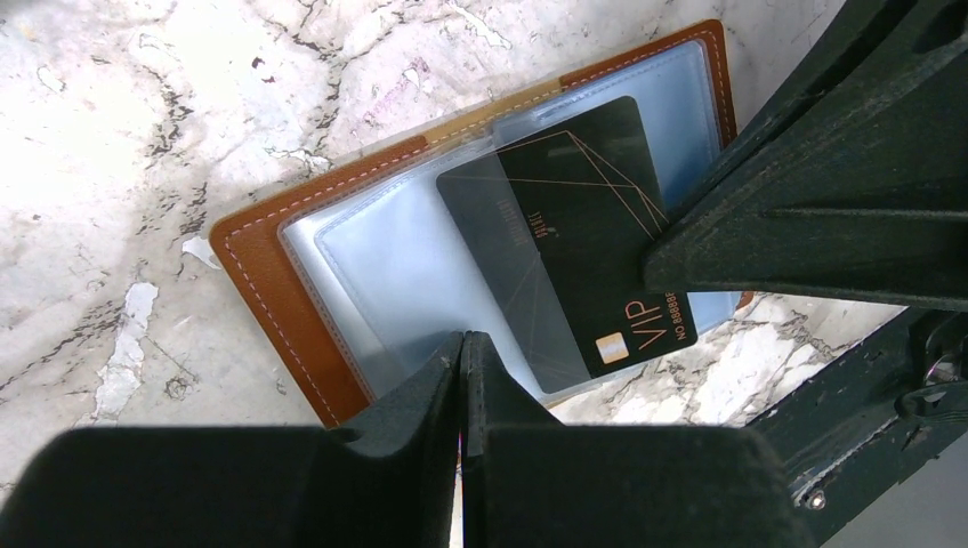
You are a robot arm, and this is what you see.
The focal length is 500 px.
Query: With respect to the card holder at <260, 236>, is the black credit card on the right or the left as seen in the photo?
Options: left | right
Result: right
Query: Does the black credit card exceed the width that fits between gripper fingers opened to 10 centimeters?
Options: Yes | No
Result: No
